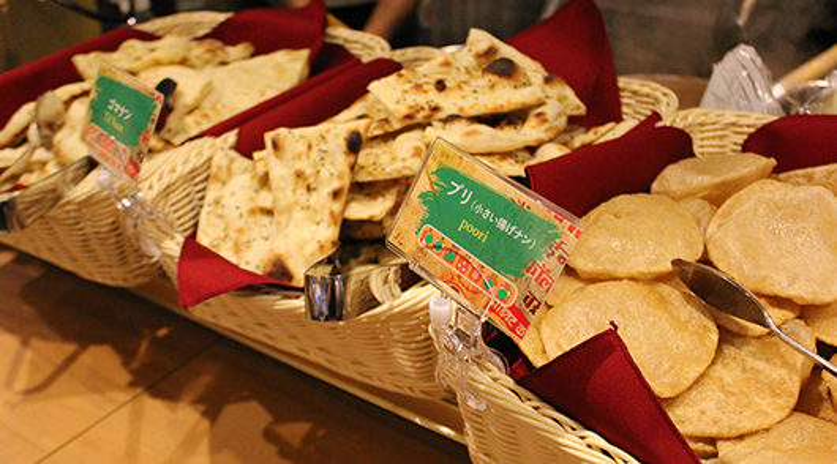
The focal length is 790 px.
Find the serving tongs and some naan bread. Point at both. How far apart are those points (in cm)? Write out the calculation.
Serving tongs: at (354, 281), depth ≈ 46.4 cm
Naan bread: at (458, 86), depth ≈ 61.1 cm
Difference across the image ≈ 15.9 cm
Depth difference = 61.1 - 46.4 = 14.7 cm
Total distance = √(difference across the image² + depth difference²) = √(15.9² + 14.7²) = 21.7 cm
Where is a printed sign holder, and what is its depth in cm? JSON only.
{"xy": [479, 256], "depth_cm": 39.3}
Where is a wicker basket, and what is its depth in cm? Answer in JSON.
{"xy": [286, 321], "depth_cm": 52.4}
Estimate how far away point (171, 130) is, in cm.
67.8
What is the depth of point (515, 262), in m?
0.382
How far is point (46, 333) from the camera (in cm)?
70.0
